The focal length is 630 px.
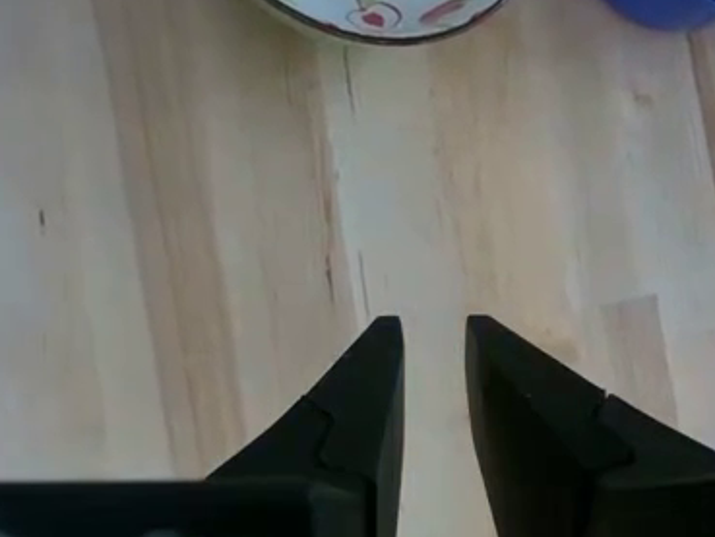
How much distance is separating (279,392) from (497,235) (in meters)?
0.10

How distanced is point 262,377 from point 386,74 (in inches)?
4.80

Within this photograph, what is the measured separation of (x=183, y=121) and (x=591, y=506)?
193 millimetres

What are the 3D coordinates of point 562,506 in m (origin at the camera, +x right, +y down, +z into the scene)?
(0.023, 0.026, 0.069)

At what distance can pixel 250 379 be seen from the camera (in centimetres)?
21.9

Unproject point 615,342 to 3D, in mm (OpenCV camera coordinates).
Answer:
(107, 31, 258)

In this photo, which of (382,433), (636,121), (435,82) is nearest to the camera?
(382,433)

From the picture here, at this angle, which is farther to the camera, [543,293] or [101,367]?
[543,293]

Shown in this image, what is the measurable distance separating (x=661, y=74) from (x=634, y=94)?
0.75 inches

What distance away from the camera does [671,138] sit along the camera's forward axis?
0.899 feet

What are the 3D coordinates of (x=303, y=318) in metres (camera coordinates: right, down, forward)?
(-0.019, 0.018, 0.225)

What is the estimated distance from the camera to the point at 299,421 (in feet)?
0.23

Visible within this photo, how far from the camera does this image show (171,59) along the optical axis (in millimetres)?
220

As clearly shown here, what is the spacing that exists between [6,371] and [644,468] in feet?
0.64

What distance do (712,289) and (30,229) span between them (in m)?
0.27

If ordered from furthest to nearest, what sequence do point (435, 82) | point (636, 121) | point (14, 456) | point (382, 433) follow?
point (636, 121) > point (435, 82) > point (14, 456) > point (382, 433)

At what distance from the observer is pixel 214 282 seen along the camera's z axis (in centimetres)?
21.8

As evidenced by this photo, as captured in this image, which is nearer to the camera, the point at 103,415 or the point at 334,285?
the point at 103,415

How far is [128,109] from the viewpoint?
21.5 cm

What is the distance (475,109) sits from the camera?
0.817 ft

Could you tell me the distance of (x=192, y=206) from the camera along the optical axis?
8.60 inches

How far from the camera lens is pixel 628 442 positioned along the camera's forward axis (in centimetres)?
6.5

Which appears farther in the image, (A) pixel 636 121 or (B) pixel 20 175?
(A) pixel 636 121
